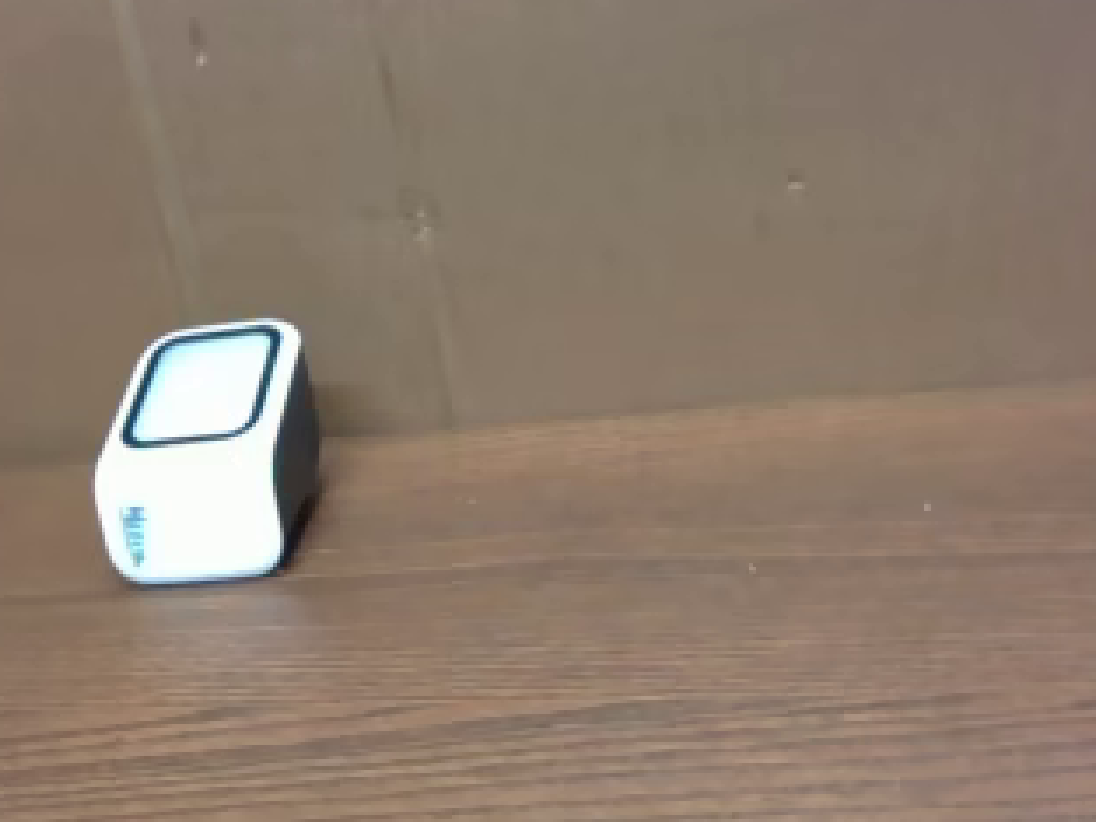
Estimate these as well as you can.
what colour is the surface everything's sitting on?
brown
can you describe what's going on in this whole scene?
a single boxy device with rounded corners and a square window stands on a wood-grain surface, over on the left. behind it is a plain wall with a few scuffs and small marks. the rest of the surface is basically empty apart from a few tiny specks.
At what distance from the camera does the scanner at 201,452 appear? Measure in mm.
Around 523 millimetres
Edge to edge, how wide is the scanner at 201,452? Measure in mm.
Around 111 millimetres
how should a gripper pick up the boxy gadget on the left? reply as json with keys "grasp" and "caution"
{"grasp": "close gently on its two opposite sides and lift straight up", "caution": "keep the fingers off the clear window and don't bump the wall behind it"}
